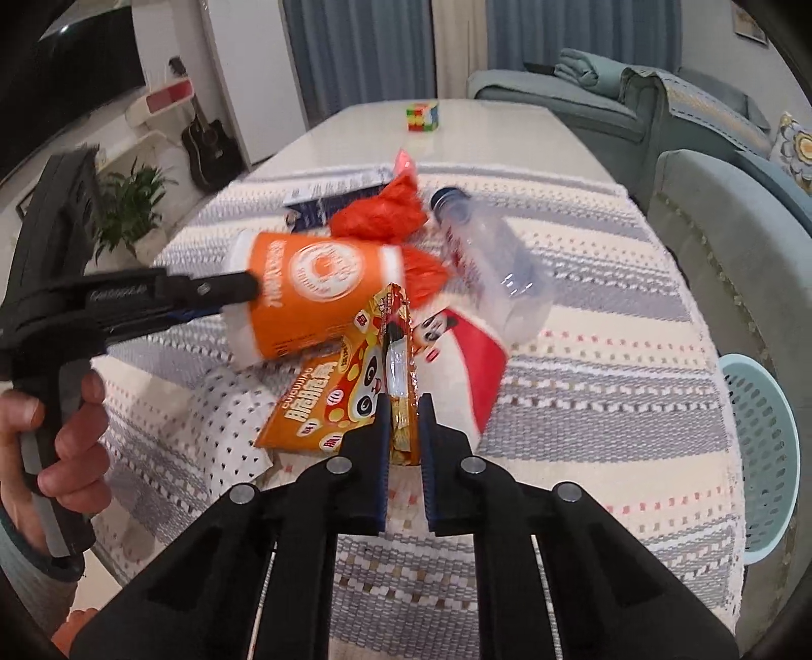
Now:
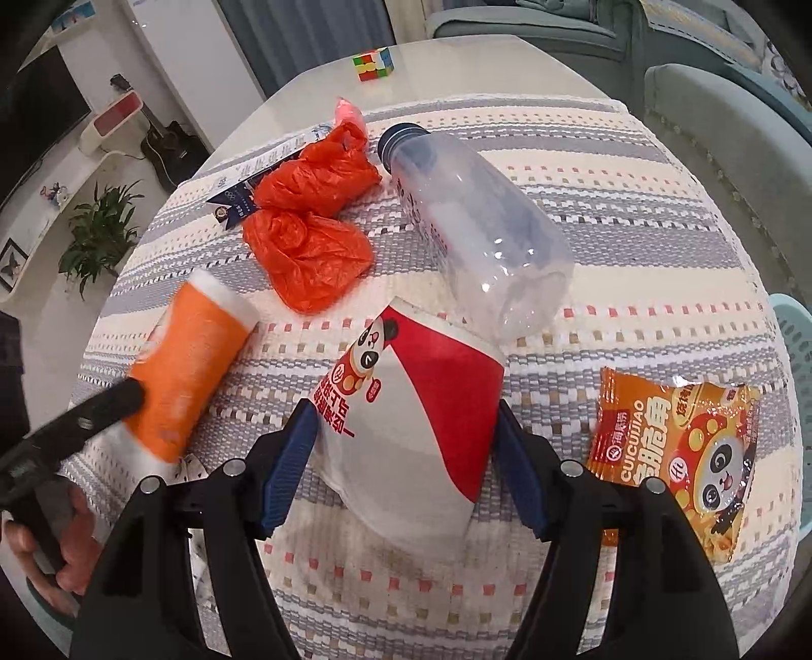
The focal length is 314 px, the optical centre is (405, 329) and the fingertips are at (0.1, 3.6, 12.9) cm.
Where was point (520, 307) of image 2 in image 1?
[517, 323]
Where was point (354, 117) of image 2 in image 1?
[411, 171]
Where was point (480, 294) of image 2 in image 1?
[493, 311]
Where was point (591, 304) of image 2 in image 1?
[565, 330]
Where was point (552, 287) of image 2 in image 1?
[540, 313]
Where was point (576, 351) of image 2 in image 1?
[551, 357]
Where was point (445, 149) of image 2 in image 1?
[478, 213]
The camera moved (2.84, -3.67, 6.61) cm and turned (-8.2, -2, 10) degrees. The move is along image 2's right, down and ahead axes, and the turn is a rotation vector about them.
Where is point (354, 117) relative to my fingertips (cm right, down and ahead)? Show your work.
Match in image 1: (411, 171)
Lens distortion: too large to triangulate
Depth ≈ 23.5 cm
Right of the camera ≈ -4.7 cm
Down from the camera ≈ -19.4 cm
Offset = (right, down, depth) − fingertips = (-4.7, -19.4, 23.5) − (0.1, 3.6, 12.9) = (-4.8, -23.0, 10.6) cm
Would the fingertips close on that exact spot? no
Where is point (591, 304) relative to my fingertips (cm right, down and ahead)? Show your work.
Match in image 1: (565, 330)
Lens distortion: noticeable, but triangulation still works here
Corrected for the turn = (565, 330) rotated by (8.2, 2, -10) degrees = (575, 255)
Parallax in y = 255 − 304 = -49 px
Pixels from centre = 255 − 329 = -74 px
Depth = (focal length × move down − pixels from centre × move ahead) / parallax = (314 × (-3.67) − (-74) × 6.61) / (-49) = (-1152.38 − (-489.14)) / (-49) = -663.24 / (-49) = 13.5 cm
Right of the camera ≈ 9.2 cm
Down from the camera ≈ -1.2 cm
Offset = (right, down, depth) − fingertips = (9.2, -1.2, 13.5) − (0.1, 3.6, 12.9) = (9.1, -4.8, 0.6) cm
Would the fingertips close on that exact spot? no
